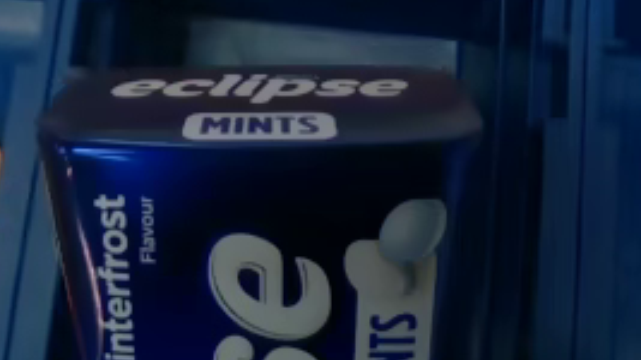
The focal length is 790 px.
- Is the spot at pixel 30,114 nearer the camera than the dark blue mint tin seen at 267,298, or is it the reverse?
1) the dark blue mint tin seen at 267,298
2) the spot at pixel 30,114
- 1) the dark blue mint tin seen at 267,298
- Please determine whether the spot at pixel 553,349 is closer to the camera than the spot at pixel 402,342.
1) Yes
2) No
- 2) No
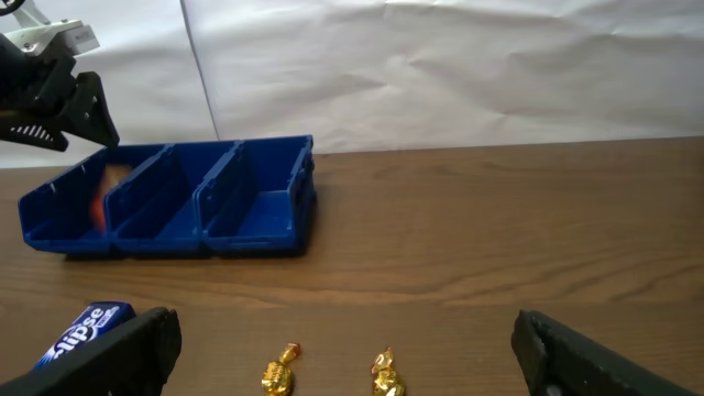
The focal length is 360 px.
- Is the spot at pixel 64,69 nearer the camera than the gold candies seen at 278,377, or is it the reverse?
1) the gold candies seen at 278,377
2) the spot at pixel 64,69
- 1) the gold candies seen at 278,377
- Please determine whether the white sheet seen at 462,66 is closer to the camera than the spot at pixel 276,323.
1) No
2) Yes
- 1) No
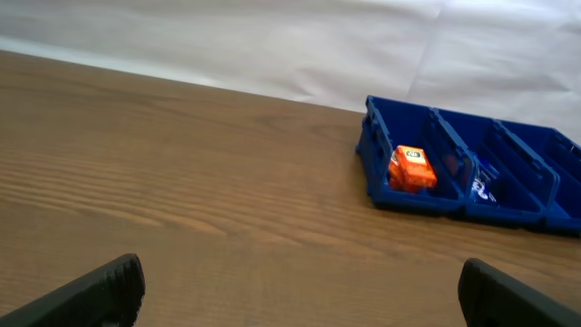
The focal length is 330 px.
- Is the white backdrop seen at 280,24 nearer the camera than the spot at pixel 318,220, or is it the reverse?
1) the spot at pixel 318,220
2) the white backdrop seen at 280,24
- 1) the spot at pixel 318,220
- Please determine whether the spot at pixel 145,124 is closer to the camera than the spot at pixel 489,252.
1) No
2) Yes
- 1) No
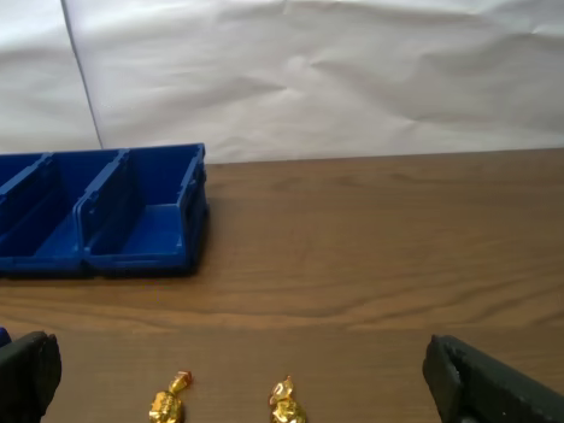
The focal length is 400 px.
- Is the spot at pixel 170,315 nearer the camera than the spot at pixel 315,98, or is it the reverse?
1) the spot at pixel 315,98
2) the spot at pixel 170,315
- 2) the spot at pixel 170,315
- Please determine whether the spot at pixel 444,204 is closer to the camera than the spot at pixel 253,146.
1) No
2) Yes
- 2) Yes
